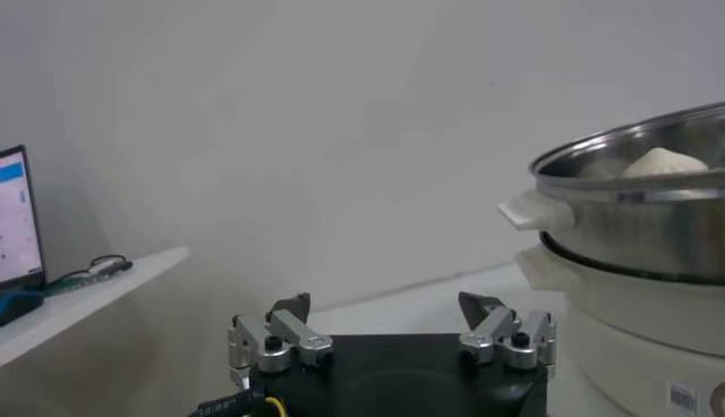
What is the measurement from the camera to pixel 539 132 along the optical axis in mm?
639

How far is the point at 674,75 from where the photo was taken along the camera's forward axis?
0.602m

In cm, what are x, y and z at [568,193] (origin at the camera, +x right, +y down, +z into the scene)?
(16.2, -1.5, 29.7)

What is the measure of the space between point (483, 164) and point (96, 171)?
0.725 m

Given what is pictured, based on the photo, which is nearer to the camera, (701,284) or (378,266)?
(701,284)

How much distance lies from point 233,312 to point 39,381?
494mm

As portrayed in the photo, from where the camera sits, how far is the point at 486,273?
2.234 ft

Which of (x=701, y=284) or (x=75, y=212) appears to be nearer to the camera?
(x=701, y=284)

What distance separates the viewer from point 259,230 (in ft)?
2.334

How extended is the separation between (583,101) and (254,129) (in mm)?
572

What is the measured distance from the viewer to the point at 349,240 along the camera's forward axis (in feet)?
2.313

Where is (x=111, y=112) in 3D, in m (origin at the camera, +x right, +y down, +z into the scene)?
(-0.469, -0.183, 0.679)

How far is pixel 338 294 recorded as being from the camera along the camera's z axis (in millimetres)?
731

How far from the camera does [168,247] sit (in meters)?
0.729

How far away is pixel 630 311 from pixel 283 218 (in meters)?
0.556

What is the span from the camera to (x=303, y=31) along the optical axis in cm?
62.9
